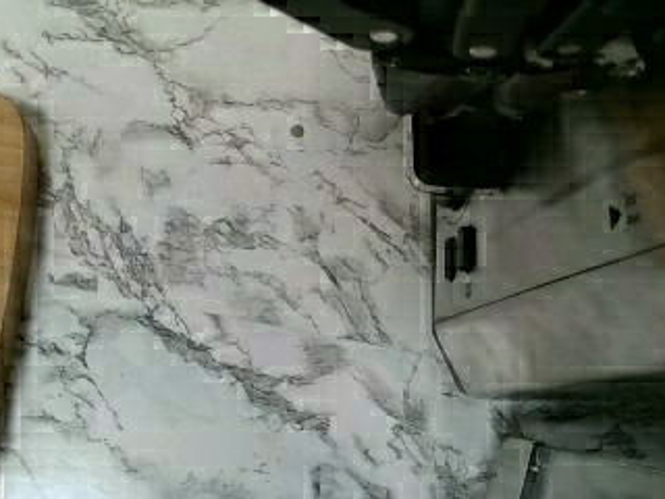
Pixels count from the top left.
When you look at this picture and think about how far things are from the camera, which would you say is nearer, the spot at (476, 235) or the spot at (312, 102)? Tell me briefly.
Should be the spot at (476, 235).

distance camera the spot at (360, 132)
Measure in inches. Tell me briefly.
I'd estimate 11.3 inches.

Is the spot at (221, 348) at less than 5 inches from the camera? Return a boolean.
false

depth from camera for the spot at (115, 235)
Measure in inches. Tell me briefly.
Roughly 10.2 inches from the viewpoint.

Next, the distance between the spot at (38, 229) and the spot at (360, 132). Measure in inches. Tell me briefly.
About 5.5 inches apart.

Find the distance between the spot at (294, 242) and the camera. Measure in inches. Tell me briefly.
Roughly 10.7 inches from the viewpoint.

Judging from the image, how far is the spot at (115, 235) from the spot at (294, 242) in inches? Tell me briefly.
They're about 2.8 inches apart.

